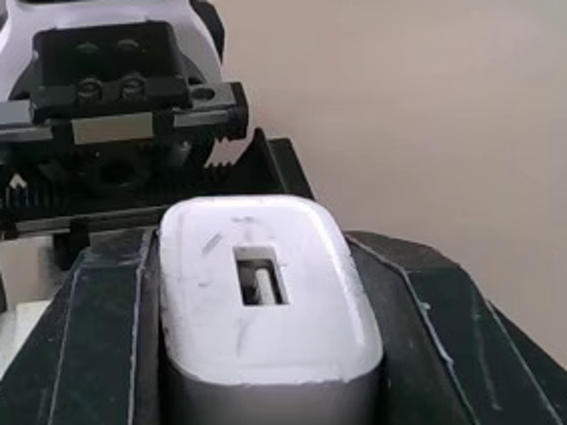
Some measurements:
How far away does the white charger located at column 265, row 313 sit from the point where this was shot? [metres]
0.082
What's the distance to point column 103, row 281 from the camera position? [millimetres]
78
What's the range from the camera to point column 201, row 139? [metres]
0.176
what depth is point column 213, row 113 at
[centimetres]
17.4
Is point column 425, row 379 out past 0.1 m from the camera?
no
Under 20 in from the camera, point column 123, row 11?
yes
